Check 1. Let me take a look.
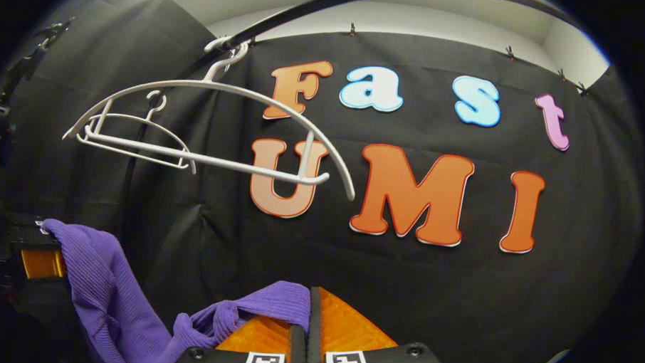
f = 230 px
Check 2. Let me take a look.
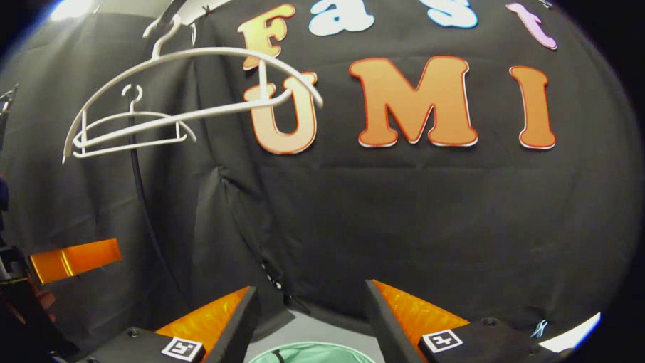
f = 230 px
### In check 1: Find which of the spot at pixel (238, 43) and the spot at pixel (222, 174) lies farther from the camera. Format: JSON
{"value": "spot at pixel (222, 174)"}

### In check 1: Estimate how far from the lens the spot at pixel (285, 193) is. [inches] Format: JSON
{"value_in": 32.5}

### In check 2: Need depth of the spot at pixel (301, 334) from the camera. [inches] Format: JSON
{"value_in": 32.6}

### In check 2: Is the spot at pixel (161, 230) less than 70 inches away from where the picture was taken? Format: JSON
{"value": true}

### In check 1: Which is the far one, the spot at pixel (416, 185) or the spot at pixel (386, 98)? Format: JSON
{"value": "spot at pixel (386, 98)"}

